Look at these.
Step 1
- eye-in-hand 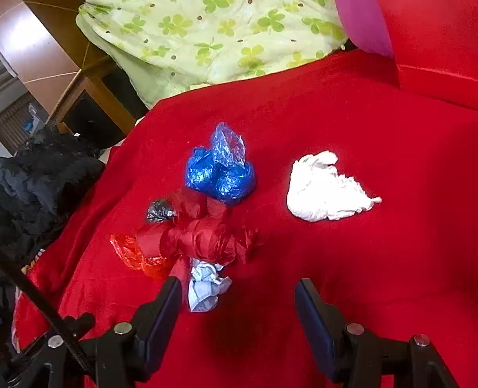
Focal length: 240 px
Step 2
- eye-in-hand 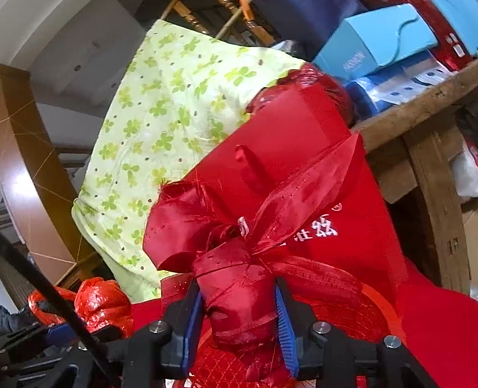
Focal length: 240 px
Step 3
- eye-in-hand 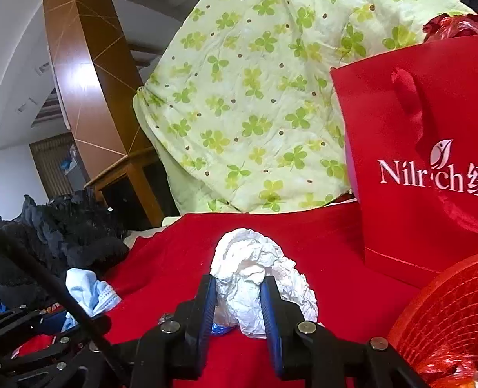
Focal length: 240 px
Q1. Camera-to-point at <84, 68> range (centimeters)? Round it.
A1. 97

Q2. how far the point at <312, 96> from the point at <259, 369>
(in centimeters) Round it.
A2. 93

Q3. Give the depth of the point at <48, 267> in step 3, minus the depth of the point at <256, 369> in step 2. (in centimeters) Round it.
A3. 55

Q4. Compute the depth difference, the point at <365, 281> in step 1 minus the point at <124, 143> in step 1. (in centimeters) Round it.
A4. -48

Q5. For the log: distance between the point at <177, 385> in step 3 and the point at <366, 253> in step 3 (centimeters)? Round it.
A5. 39

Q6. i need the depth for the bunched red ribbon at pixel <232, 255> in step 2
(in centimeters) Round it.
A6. 11

